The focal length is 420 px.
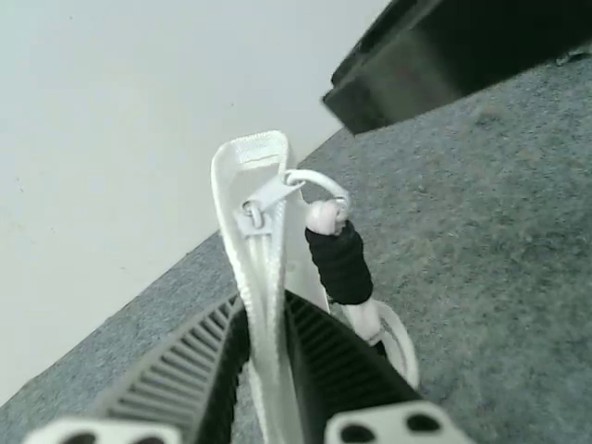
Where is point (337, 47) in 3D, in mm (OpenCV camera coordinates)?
(62, -263, 623)

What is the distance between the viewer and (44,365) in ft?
1.893

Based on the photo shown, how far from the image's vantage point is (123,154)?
0.513 m

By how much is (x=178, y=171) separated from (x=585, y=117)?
0.458 m

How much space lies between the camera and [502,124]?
0.427 m

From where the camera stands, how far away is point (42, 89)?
0.449 meters

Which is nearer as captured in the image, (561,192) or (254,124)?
(561,192)

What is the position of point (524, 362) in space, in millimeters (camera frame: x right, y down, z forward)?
(138, 83, 252)

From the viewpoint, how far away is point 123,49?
0.466 m

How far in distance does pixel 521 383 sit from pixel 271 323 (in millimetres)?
195

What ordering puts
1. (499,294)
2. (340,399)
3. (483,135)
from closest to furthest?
(340,399)
(499,294)
(483,135)

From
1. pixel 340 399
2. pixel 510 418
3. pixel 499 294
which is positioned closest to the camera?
pixel 340 399

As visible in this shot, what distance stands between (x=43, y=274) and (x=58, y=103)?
211 mm

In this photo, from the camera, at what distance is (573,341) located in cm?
25.2

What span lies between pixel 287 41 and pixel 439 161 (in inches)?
11.32

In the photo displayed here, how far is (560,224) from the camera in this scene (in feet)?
1.013

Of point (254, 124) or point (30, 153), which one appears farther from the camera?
point (254, 124)

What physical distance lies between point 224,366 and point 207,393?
0.034 ft

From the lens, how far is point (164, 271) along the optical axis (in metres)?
0.621

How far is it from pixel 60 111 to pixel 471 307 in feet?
1.509

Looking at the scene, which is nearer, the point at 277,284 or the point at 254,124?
the point at 277,284

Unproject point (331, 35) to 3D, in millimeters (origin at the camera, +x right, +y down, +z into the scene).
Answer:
(53, -275, 611)

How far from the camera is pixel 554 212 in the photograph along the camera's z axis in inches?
12.55
